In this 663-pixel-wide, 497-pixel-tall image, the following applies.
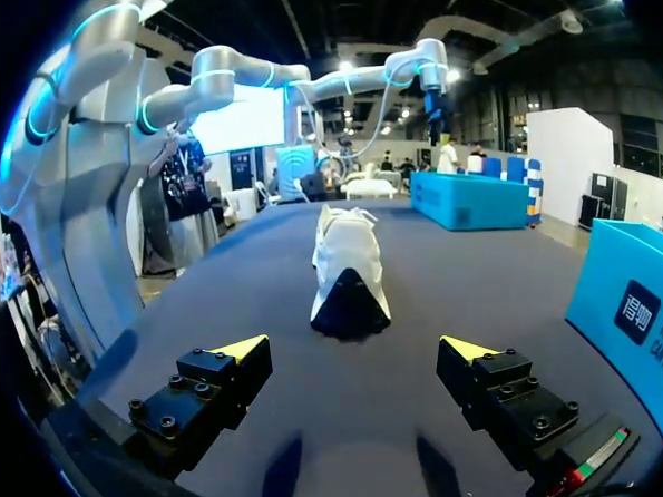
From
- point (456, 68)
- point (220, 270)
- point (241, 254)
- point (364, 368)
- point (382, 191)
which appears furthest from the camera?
point (456, 68)

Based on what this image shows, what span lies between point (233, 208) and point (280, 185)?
5.312 feet

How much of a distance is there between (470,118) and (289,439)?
798.8 centimetres

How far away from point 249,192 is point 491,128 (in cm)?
645.3

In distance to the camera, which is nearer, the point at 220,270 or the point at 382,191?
the point at 220,270

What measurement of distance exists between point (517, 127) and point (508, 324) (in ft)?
22.02

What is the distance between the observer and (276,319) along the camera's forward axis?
0.28 metres

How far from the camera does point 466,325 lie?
0.23m

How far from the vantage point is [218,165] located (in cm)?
420.3

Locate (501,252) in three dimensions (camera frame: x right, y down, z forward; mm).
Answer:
(366, 6, 410)

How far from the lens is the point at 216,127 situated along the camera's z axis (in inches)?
67.54

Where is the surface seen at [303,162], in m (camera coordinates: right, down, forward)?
(-0.427, -1.266, 3.276)

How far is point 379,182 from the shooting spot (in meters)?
2.28

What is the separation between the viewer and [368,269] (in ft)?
0.74

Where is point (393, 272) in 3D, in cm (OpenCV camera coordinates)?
(10.3, 4.0, 37.9)

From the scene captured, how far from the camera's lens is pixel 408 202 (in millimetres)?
983

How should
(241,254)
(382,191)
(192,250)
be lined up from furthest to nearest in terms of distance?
(382,191), (192,250), (241,254)

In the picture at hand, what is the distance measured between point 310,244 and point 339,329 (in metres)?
0.32

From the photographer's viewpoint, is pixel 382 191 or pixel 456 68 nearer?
pixel 382 191

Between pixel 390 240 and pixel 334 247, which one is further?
pixel 390 240

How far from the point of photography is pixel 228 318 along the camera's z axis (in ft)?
0.94

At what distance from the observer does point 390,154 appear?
605.2cm

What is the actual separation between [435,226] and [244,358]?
0.62 meters
